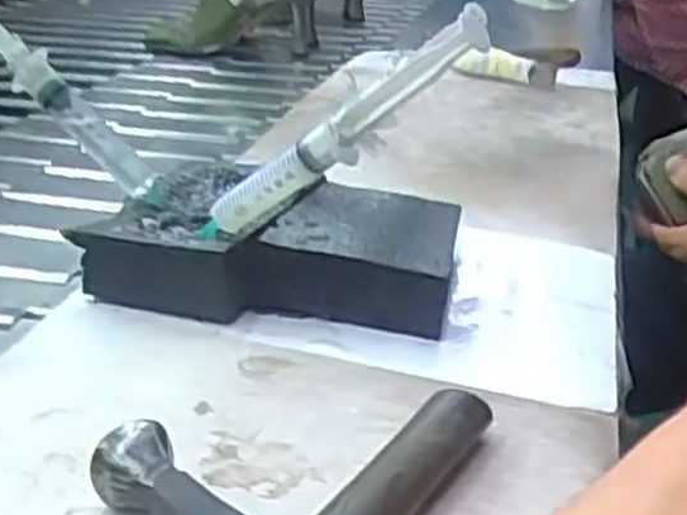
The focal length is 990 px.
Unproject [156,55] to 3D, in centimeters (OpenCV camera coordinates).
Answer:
(-23.9, -25.8, 127.1)

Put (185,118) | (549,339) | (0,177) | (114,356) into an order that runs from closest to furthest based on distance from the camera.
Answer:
(114,356), (549,339), (0,177), (185,118)

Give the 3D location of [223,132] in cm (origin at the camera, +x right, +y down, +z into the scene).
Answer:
(-11.6, -12.1, 96.1)

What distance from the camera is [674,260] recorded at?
0.736 meters

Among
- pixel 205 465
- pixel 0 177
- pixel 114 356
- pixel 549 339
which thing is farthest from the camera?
pixel 0 177

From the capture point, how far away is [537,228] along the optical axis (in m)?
0.567

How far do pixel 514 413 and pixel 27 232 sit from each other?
1.421 feet

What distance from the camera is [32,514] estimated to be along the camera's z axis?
31.4 centimetres

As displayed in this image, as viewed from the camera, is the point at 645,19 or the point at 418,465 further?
the point at 645,19

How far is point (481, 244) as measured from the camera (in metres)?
0.539

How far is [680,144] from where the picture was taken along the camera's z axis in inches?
31.65

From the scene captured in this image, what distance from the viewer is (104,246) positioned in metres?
0.444

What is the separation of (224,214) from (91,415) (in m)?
0.115

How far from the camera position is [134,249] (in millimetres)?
437

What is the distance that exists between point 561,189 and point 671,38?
67.73 inches

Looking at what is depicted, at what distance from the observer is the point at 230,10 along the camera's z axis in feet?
4.035

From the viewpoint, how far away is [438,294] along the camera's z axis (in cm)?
42.5

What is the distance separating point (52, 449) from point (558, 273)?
0.277m

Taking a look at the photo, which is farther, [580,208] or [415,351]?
[580,208]

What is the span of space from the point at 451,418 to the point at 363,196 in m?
0.183

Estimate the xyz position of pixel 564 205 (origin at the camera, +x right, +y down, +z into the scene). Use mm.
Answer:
(133, -31, 598)

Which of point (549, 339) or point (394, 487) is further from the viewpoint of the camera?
point (549, 339)

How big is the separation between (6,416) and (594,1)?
1363mm
